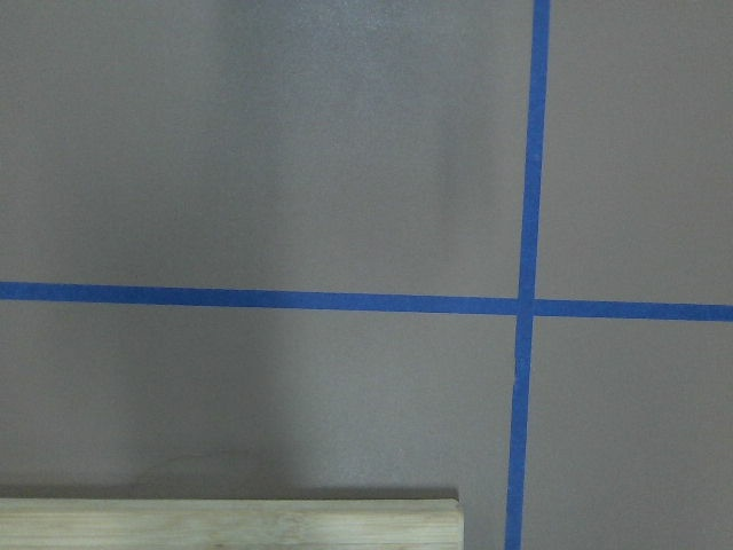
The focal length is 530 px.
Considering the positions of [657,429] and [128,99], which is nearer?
[128,99]

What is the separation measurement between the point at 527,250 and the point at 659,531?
0.631 ft

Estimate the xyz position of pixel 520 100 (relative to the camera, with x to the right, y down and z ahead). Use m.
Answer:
(0.089, -0.101, 0.310)

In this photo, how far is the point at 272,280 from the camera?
0.306 m

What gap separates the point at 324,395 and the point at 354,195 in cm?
11.8

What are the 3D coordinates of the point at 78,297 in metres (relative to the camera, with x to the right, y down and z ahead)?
(-0.164, 0.014, 0.300)

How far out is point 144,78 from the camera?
298 millimetres

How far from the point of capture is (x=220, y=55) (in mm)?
300

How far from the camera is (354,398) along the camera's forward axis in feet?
1.022

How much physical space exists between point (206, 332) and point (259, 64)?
0.513 feet

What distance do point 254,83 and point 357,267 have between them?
0.120 meters

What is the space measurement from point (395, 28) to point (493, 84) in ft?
0.213

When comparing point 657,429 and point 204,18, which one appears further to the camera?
point 657,429

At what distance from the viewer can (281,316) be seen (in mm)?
307

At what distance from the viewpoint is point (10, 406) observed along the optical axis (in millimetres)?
300

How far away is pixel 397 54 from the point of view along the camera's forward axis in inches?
12.03

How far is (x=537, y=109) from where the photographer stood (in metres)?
0.311

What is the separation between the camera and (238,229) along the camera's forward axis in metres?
0.304

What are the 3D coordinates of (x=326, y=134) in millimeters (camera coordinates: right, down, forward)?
(-24, -80, 305)

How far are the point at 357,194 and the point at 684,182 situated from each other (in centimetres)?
19.6
